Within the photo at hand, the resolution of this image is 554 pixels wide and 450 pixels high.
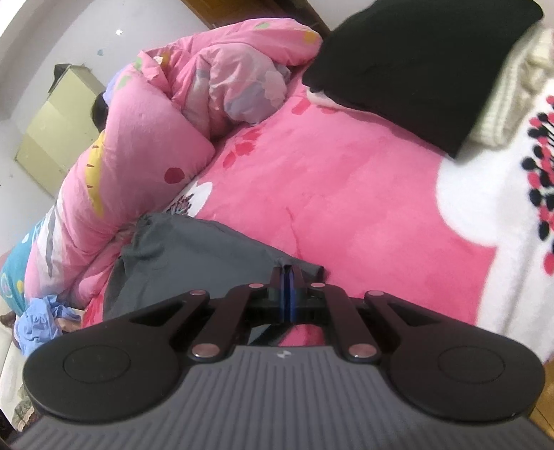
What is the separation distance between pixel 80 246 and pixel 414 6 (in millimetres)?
815

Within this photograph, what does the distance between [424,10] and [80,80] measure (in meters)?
2.461

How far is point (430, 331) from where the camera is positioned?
0.199ft

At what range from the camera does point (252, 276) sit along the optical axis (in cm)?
19.7

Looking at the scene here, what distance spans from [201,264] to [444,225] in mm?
232

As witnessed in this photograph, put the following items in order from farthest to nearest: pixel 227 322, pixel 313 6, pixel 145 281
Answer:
pixel 313 6 → pixel 145 281 → pixel 227 322

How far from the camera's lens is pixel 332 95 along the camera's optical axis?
0.265m

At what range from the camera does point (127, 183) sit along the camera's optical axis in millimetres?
498

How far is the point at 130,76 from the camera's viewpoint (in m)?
0.480

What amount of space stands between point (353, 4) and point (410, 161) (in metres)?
1.464

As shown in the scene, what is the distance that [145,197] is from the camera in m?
0.542

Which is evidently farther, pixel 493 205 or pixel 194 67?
pixel 194 67

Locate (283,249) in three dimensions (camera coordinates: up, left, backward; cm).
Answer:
(-2.0, -0.5, -21.9)

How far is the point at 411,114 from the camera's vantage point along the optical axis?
16.4 cm

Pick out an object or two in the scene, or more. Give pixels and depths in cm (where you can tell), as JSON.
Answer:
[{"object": "folded black garment", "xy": [422, 52], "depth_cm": 15.9}, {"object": "heaped pink quilt", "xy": [137, 162], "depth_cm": 48.5}, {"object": "cream knit", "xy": [511, 91]}, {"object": "pink bed cover", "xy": [351, 191], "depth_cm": 20.4}]

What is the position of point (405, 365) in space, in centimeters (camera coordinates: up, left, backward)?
(-3.3, -2.9, -5.0)

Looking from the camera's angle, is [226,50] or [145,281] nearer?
[145,281]

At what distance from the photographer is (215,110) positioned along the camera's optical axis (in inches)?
21.10
